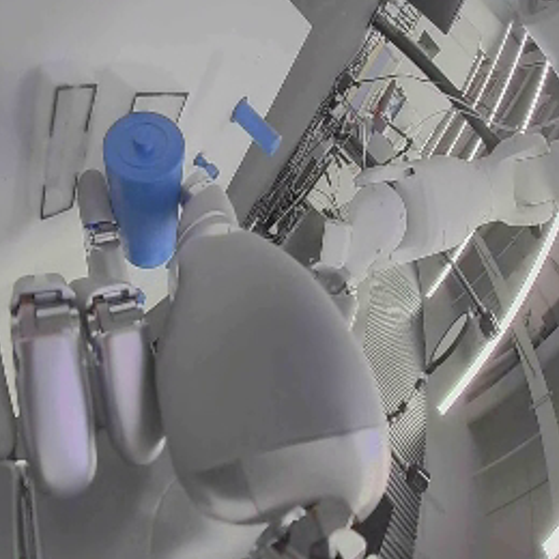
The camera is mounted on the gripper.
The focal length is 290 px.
[request] how far between the spot at (x=388, y=235) and the spot at (x=9, y=76)
a. 39.3 cm
b. 76.3 cm
c. 10.4 cm
d. 20.2 cm
[reply] a
[request] how far between the spot at (x=364, y=7) and the spot at (x=239, y=3)
a. 19.0 cm
b. 39.5 cm
[reply] b
[request] how far between the spot at (x=185, y=82) and the spot at (x=332, y=41)
a. 22.1 cm
b. 32.1 cm
[reply] b
[request] From the camera's point of view, is the spot at (x=332, y=41) or the spot at (x=295, y=168) farther away?
a. the spot at (x=295, y=168)
b. the spot at (x=332, y=41)
[reply] a
[request] depth from camera for the spot at (x=239, y=3)
a. 14.6 cm
b. 10.1 cm
[reply] a
